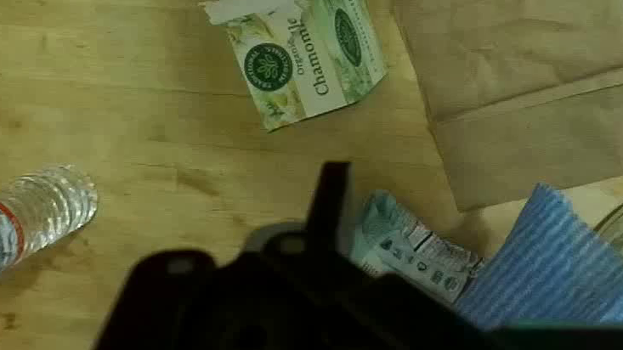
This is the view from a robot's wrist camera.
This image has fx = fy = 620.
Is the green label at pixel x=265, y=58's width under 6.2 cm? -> Yes.
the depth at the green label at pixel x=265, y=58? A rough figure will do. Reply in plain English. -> The distance between the lens and the green label at pixel x=265, y=58 is 40 cm.
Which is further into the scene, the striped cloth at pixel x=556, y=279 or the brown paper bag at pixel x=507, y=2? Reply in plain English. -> When the striped cloth at pixel x=556, y=279 and the brown paper bag at pixel x=507, y=2 are compared by camera distance, the farther is the brown paper bag.
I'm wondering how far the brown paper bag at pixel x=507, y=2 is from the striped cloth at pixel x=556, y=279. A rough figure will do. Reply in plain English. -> From the striped cloth at pixel x=556, y=279 to the brown paper bag at pixel x=507, y=2 it is 23 cm.
